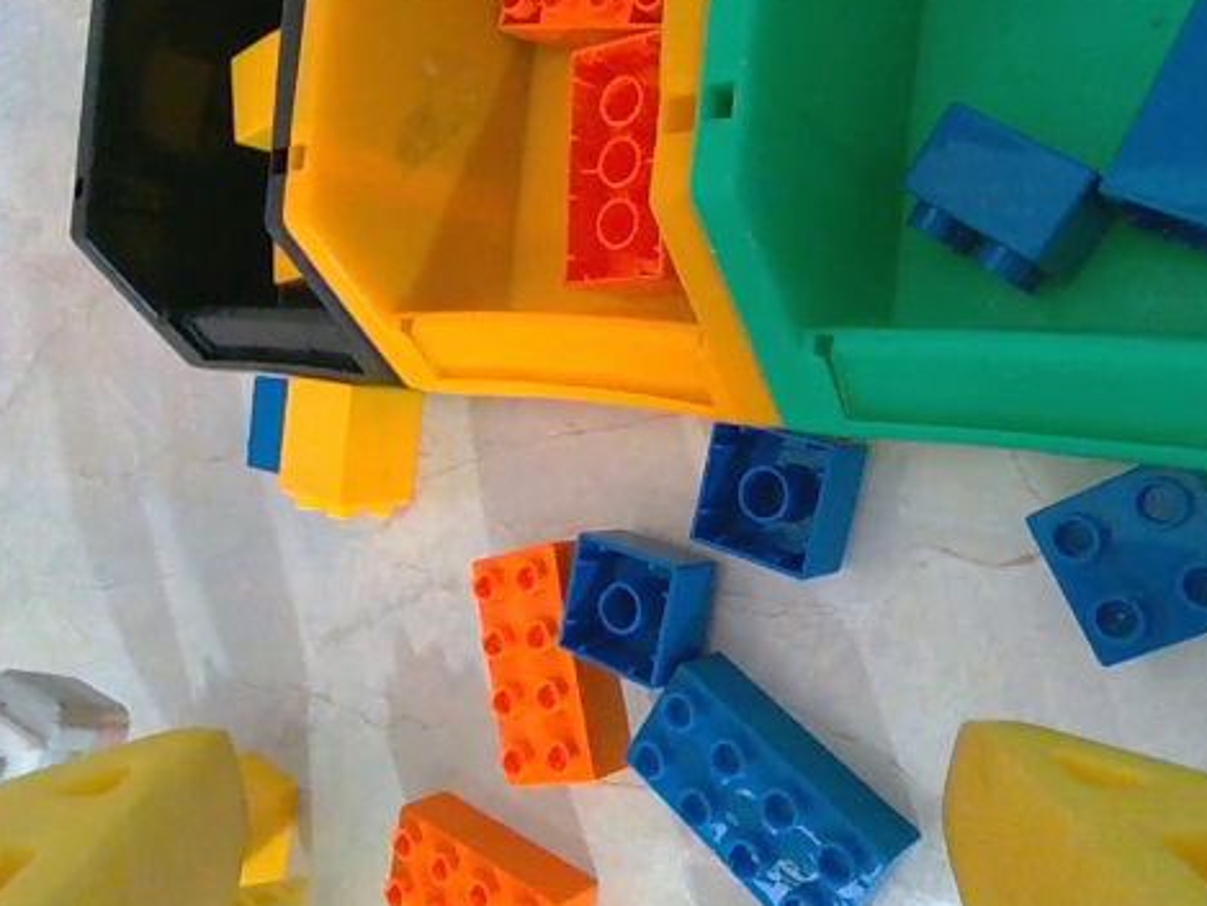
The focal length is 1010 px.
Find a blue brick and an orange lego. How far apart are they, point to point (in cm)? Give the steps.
Blue brick: at (796, 824), depth ≈ 22.2 cm
Orange lego: at (503, 902), depth ≈ 28.0 cm
Gap across the image ≈ 8.3 cm
Depth gap = 28.0 - 22.2 = 5.8 cm
Distance = √(gap across the image² + depth gap²) = √(8.3² + 5.8²) = 10.1 cm
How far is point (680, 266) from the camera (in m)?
0.20
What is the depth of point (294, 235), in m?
0.26
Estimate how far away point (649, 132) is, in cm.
26.0
